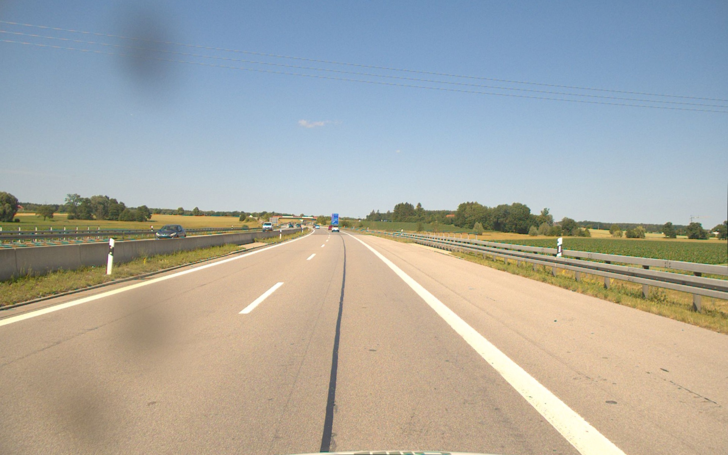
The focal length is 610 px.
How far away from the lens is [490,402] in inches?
214

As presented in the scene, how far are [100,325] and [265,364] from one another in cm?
405

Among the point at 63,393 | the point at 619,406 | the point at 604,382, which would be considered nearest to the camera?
the point at 619,406

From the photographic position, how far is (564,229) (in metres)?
18.4

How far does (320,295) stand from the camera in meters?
13.7

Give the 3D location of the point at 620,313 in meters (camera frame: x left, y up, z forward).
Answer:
(-4.51, -1.55, 11.03)

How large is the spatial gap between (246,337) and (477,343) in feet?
10.5

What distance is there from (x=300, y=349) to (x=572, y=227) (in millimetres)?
12755

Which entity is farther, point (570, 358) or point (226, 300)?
point (226, 300)

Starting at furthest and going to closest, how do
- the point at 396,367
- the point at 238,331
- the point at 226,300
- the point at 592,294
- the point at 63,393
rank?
1. the point at 592,294
2. the point at 226,300
3. the point at 238,331
4. the point at 396,367
5. the point at 63,393

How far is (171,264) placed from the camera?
22.9 meters

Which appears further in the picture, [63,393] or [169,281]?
[169,281]

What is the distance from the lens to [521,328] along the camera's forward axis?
9.43 metres

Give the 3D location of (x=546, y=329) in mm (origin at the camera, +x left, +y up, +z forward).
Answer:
(-2677, -1519, 9258)

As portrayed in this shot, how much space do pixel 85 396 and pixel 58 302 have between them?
812 cm

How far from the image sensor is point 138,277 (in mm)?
18759

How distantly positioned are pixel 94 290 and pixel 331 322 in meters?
7.95

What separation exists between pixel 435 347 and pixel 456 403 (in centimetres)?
242

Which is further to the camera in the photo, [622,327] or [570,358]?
[622,327]

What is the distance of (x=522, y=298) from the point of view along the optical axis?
1332 centimetres

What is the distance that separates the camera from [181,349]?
7.67m

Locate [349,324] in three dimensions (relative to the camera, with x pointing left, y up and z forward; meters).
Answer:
(0.32, -1.52, 9.66)

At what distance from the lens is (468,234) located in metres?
37.7
